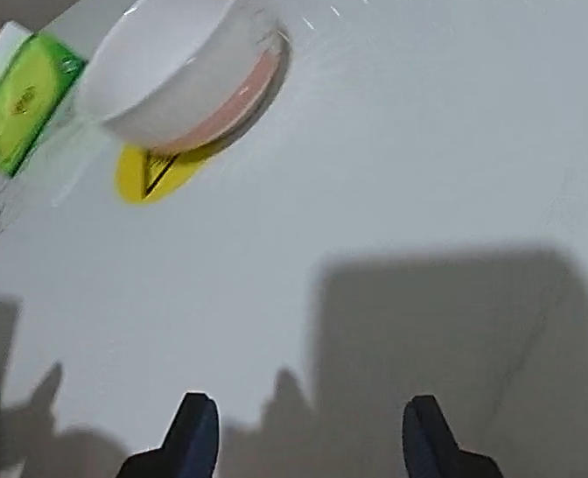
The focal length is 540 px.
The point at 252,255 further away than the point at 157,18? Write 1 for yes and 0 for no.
0

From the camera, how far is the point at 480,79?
7.9 inches.

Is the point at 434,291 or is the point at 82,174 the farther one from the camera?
The point at 82,174.

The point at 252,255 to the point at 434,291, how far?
3.3 inches.

